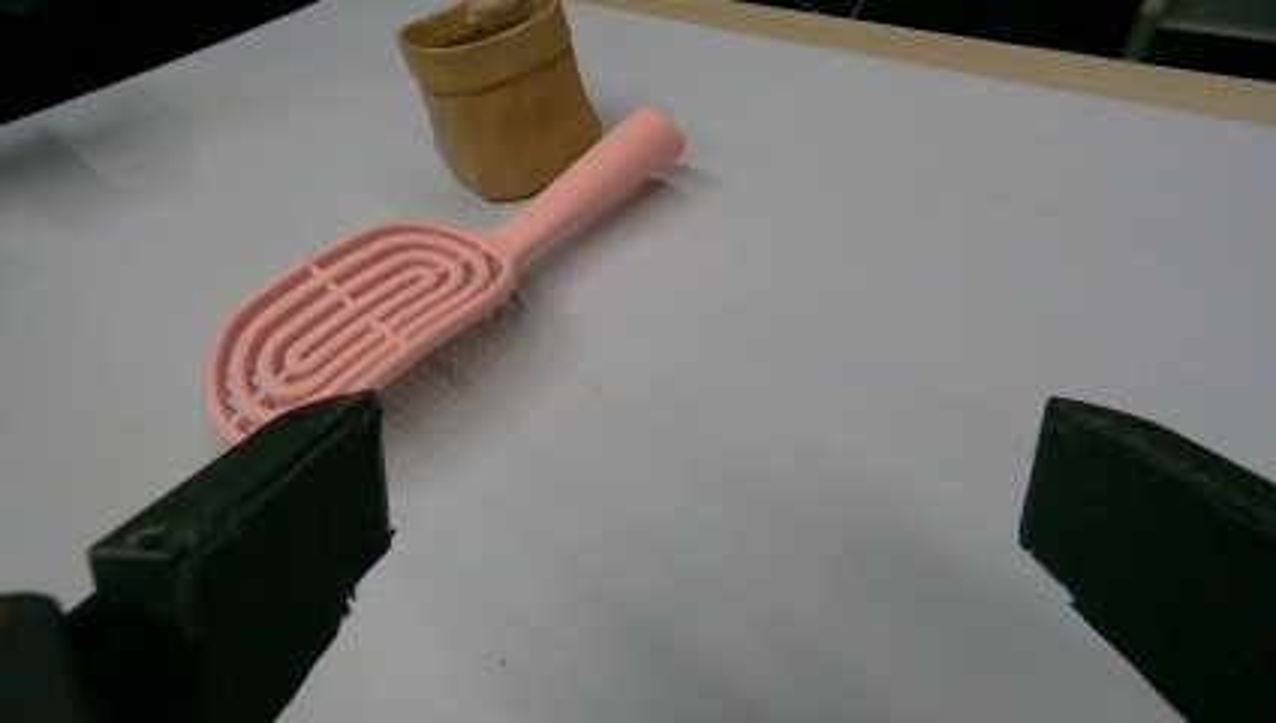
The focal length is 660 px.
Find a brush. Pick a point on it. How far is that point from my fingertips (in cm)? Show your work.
Where the fingertips would meet: pixel (688, 399), depth: about 11.2 cm
Brush: pixel (374, 317), depth: about 23.0 cm
Forward = object depth - fingertip depth = 23.0 - 11.2 = 11.8 cm
Right of the fingertips: about -10.1 cm
Down from the fingertips: about -2.2 cm
Total distance = sqrt(forward^2 + right^2 + down^2) = sqrt(11.8^2 + (-10.1)^2 + (-2.2)^2) = 15.7 cm
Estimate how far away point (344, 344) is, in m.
0.22
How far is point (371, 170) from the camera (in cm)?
37.2
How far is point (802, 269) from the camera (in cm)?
26.0
